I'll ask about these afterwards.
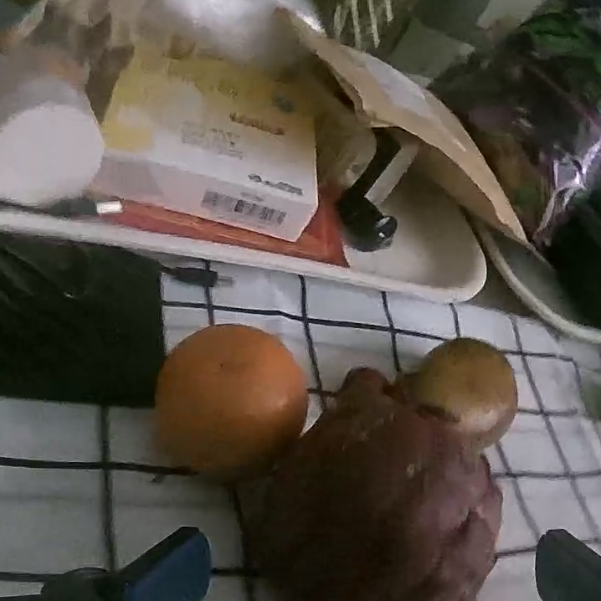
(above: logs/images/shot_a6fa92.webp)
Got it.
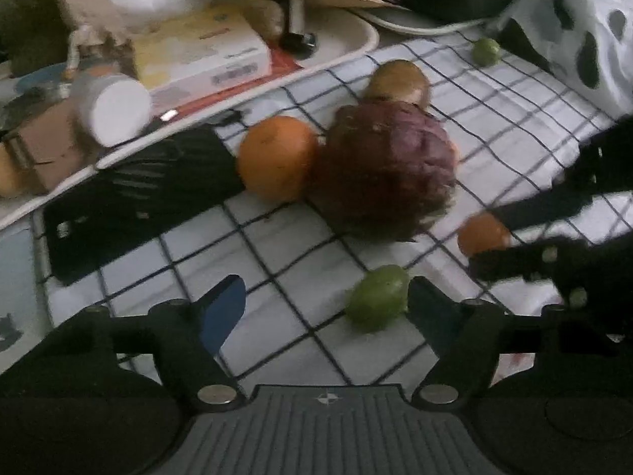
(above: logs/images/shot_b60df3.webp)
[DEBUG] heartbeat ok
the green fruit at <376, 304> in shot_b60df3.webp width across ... 2.7 cm
